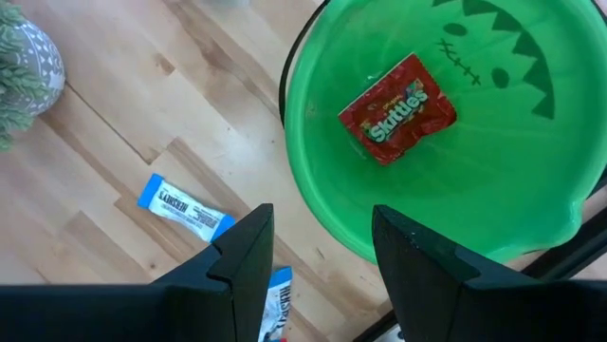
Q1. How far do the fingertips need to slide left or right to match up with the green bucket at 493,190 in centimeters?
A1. right 12.0 cm

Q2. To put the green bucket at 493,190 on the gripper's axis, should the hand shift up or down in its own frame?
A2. down

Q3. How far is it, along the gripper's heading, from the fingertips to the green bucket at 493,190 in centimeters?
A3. approximately 9.5 cm

